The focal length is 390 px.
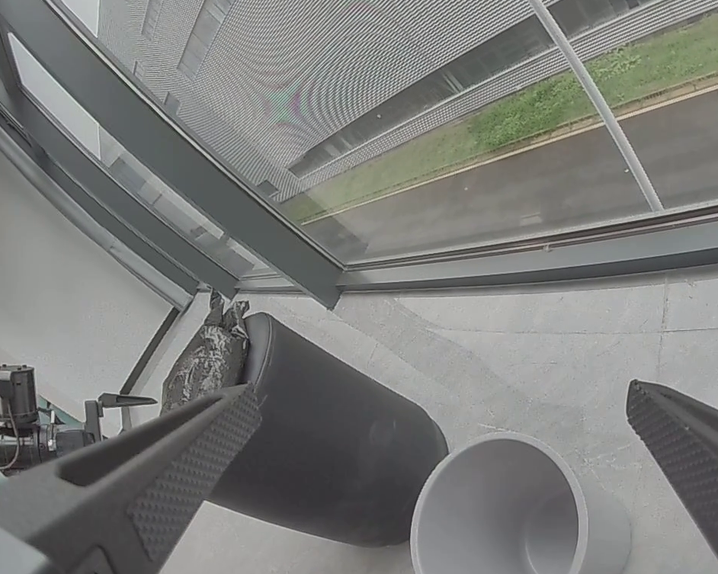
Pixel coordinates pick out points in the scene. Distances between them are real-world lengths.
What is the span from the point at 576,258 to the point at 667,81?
0.404 metres

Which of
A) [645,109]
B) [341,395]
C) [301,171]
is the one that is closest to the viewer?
[645,109]

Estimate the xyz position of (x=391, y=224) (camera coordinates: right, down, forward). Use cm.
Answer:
(8.5, -16.4, 105.4)

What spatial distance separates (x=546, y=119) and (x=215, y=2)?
678mm

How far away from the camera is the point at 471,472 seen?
0.512m

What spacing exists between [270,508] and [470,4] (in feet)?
2.613

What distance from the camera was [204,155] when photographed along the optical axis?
1.214 meters

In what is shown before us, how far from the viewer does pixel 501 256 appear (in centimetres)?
89.0

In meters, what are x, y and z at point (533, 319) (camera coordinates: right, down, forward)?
(0.359, 0.077, 0.782)

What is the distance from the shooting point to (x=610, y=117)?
18.34 inches

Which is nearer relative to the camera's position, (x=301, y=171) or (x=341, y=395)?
(x=341, y=395)

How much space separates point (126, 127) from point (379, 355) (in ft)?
3.335

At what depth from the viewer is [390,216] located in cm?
102.3

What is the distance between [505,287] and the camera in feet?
2.915

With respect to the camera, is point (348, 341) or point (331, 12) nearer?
point (331, 12)

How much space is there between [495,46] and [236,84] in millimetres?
622

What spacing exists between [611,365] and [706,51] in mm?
514

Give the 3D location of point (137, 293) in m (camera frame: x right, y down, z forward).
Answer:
(-2.166, 0.131, 3.777)

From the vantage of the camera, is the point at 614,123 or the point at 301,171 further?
the point at 301,171

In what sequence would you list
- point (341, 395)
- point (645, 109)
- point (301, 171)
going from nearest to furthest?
point (645, 109), point (341, 395), point (301, 171)

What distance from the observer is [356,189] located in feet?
3.231

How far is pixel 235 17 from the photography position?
2.170 ft

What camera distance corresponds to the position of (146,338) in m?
3.759
